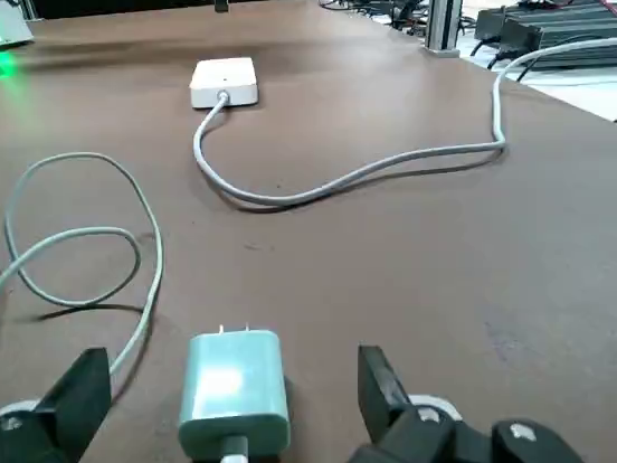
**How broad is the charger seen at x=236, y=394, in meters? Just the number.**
0.040

